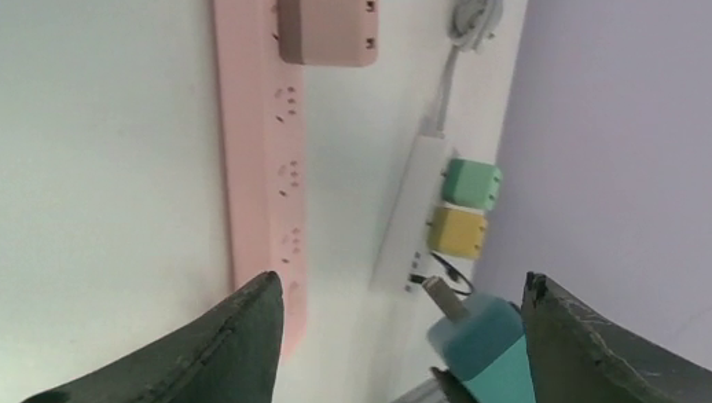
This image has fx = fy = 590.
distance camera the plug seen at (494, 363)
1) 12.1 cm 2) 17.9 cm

2

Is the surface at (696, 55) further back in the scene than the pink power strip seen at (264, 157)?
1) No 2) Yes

2

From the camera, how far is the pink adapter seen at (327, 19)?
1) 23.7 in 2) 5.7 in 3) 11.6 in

3

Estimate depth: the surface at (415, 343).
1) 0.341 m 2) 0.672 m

2

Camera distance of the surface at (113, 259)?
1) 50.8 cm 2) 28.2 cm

2

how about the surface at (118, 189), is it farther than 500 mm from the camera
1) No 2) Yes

1

